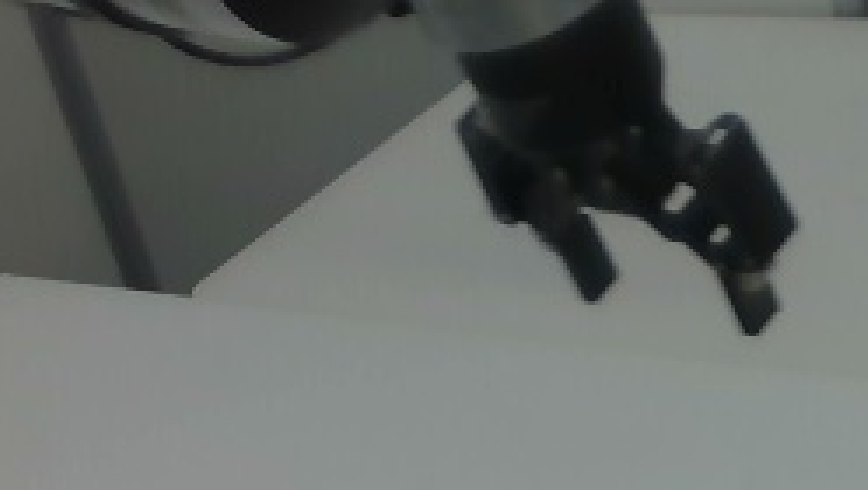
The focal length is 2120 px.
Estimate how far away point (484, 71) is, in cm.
80.8
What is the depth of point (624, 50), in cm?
81.1
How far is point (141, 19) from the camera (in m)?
0.727
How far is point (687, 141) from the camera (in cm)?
83.0
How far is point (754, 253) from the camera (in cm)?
84.4
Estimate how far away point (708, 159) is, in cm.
81.7
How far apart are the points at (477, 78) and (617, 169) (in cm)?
7.0
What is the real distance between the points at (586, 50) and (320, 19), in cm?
13.5
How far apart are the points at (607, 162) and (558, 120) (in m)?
0.043
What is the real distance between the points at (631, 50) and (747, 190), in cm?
7.0
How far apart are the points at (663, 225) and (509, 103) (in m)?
0.083
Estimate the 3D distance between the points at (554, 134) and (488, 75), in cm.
3.4
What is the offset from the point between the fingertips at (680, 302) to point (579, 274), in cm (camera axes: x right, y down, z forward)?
-4.5, -1.3, 1.1
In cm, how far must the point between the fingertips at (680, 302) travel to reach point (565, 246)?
5.6
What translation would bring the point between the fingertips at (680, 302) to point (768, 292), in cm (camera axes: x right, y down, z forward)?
3.6, -0.1, -4.7
